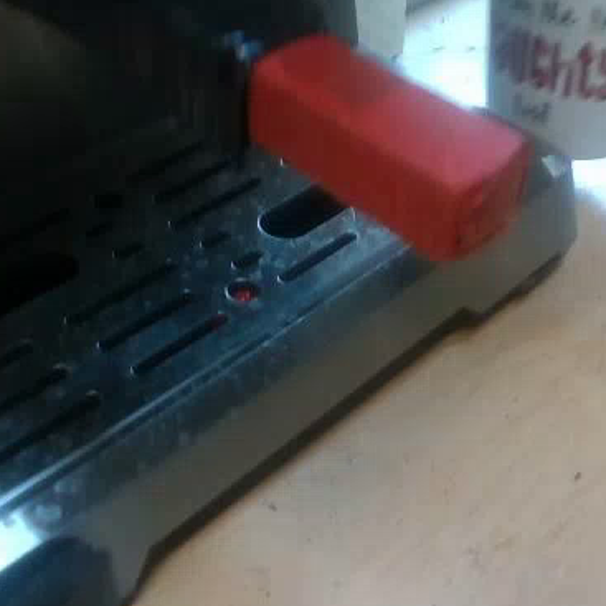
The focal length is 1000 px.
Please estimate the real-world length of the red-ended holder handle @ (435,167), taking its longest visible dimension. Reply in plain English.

Roughly 49 mm.

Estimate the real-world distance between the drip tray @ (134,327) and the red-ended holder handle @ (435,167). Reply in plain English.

Approximately 184 mm.

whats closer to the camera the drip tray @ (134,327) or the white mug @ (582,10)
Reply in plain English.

The closer one is the drip tray.

